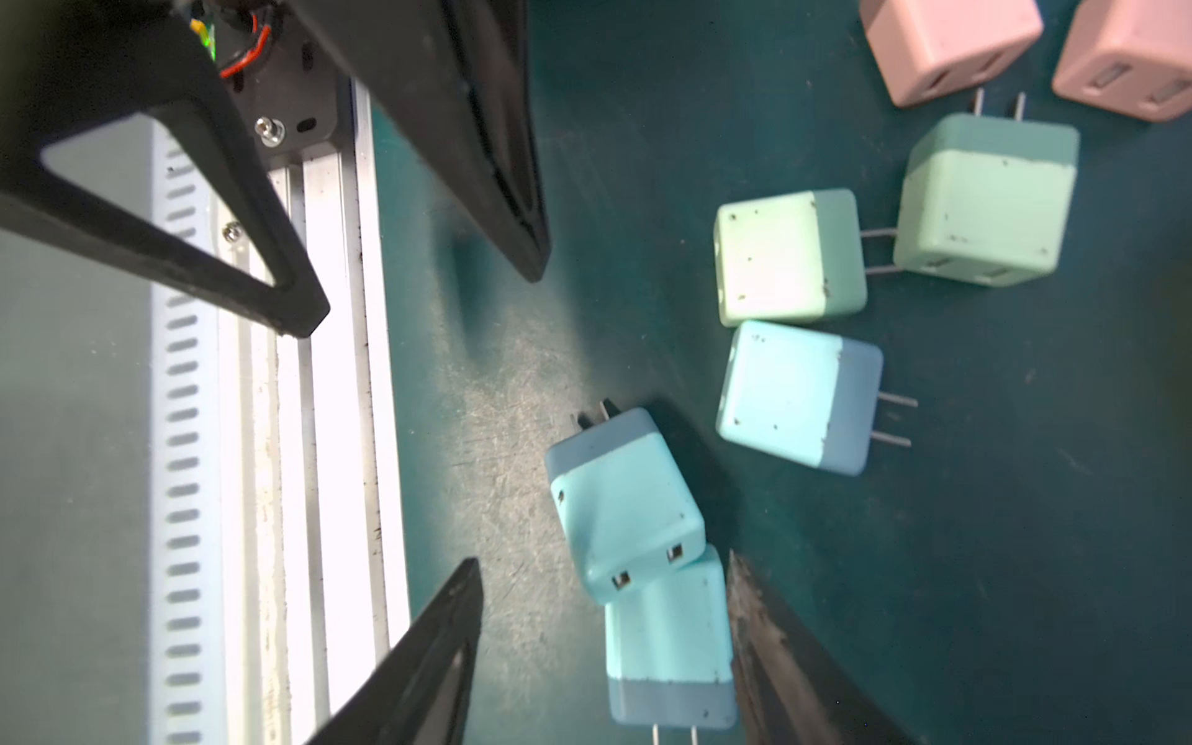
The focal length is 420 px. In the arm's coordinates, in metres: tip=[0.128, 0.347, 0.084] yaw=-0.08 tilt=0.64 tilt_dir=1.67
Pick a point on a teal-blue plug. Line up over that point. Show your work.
Teal-blue plug: pixel (631, 518)
Where the gripper would land: (625, 557)
Gap right in the picture: about 0.001 m
Gap up in the picture: about 0.009 m
Picture right, in the arm's axes = (cos(yaw), sin(yaw)) = (cos(-0.08), sin(-0.08)) = (0.997, -0.080)
Picture up, in the arm's axes = (-sin(yaw), cos(yaw)) = (0.080, 0.997)
Move = gap right * picture right + gap up * picture up = 0.001 * (0.997, -0.080) + 0.009 * (0.080, 0.997) = (0.002, 0.009) m
New position = tip + move = (0.128, 0.347) + (0.002, 0.009) = (0.130, 0.356) m
Length of the move = sqrt(0.002^2 + 0.009^2) = 0.009 m
Lined up to begin with (within 0.02 m)? 0.009 < 0.02, so yes
